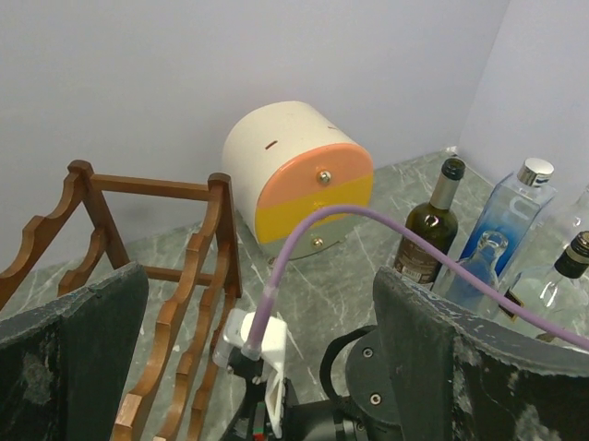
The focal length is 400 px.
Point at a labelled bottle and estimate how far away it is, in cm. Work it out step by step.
Location: (522, 194)
Endpoints: (489, 199), (529, 226)
Apparent size = sqrt((529 - 489)^2 + (226 - 199)^2) = 48 px
True size ≈ 5.9 cm
Depth = focal length * true size / apparent size = 400 * 5.9 / 48 = 49.2 cm
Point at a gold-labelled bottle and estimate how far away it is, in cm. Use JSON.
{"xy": [430, 221], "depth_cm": 57.1}
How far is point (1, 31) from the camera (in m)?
0.52
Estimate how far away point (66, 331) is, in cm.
8.8
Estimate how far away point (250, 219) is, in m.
0.66
